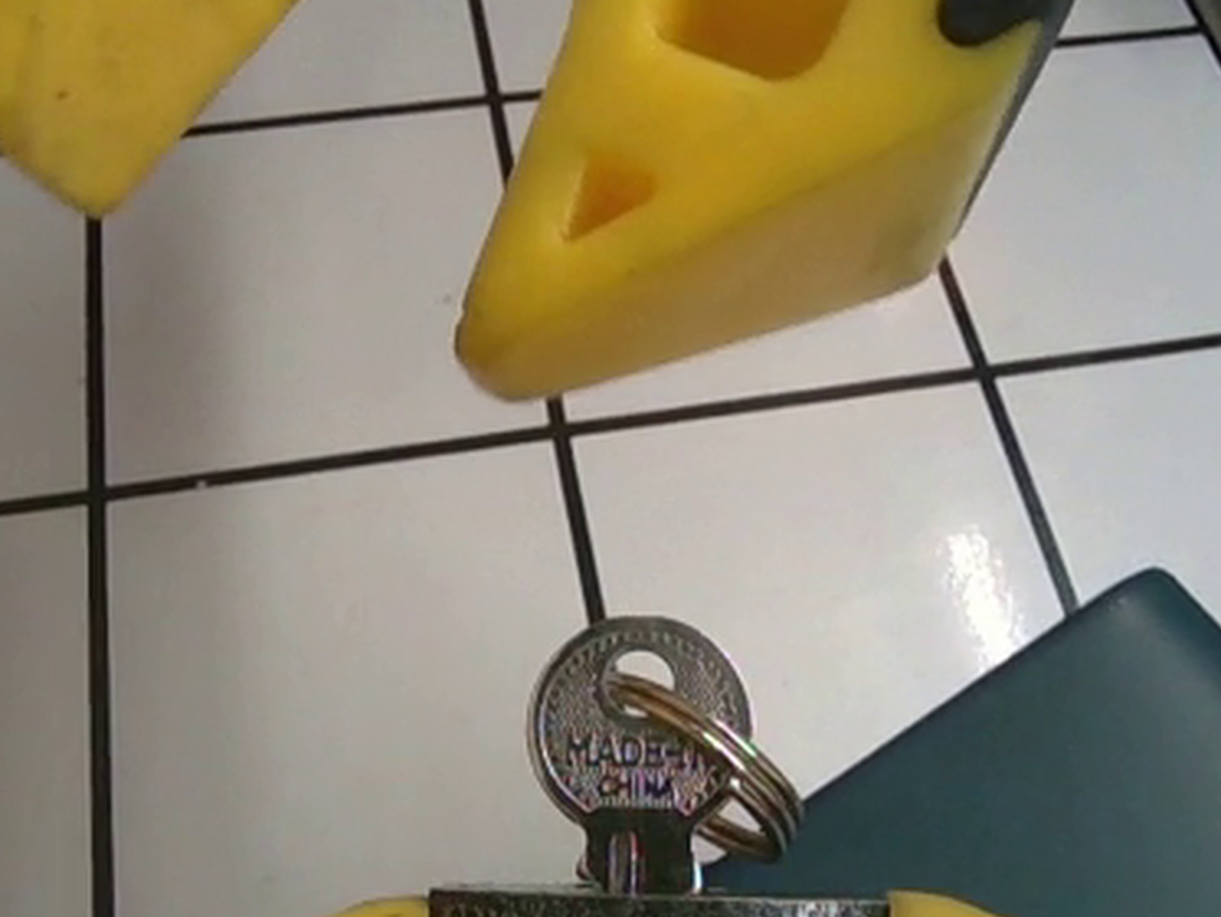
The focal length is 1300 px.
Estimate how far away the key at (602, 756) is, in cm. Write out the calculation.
Real size ≈ 1.5 cm
Opposite edges: (531, 756), (718, 756)
Size in the image = 718 - 531 = 187 px
Distance = focal length · real size / size in the image = 1300 · 1.5 / 187 = 10.4 cm
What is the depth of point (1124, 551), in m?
0.282
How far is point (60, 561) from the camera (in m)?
0.267
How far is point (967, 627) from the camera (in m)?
0.272
